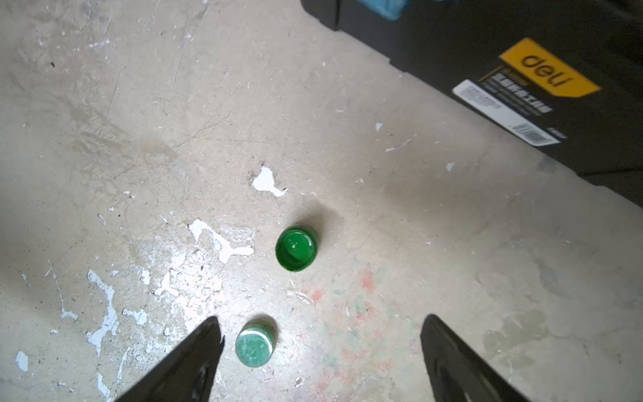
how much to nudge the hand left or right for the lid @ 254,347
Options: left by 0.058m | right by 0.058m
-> left by 0.058m
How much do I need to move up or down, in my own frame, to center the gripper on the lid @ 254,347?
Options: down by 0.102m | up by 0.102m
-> down by 0.102m
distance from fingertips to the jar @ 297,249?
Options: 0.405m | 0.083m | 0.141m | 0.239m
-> 0.083m
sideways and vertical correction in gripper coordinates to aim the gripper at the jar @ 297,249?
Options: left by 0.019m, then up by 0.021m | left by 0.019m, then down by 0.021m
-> left by 0.019m, then down by 0.021m
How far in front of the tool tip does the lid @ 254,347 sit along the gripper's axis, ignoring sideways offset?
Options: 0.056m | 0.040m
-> 0.056m
